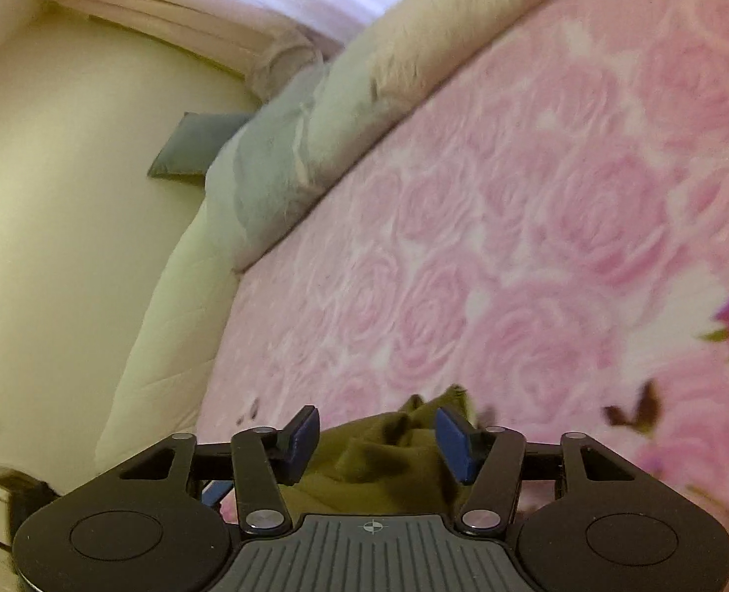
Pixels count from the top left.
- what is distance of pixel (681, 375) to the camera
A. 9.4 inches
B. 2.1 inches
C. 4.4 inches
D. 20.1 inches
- C
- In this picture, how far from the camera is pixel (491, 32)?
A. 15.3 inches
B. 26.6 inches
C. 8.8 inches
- A
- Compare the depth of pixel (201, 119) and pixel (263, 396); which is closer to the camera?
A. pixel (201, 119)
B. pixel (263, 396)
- B
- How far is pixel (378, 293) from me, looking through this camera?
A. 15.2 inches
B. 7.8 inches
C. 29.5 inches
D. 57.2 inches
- A
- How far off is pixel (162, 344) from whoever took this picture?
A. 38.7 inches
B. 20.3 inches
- A
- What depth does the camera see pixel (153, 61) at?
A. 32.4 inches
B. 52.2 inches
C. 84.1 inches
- B
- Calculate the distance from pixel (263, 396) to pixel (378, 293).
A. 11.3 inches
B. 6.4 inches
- A
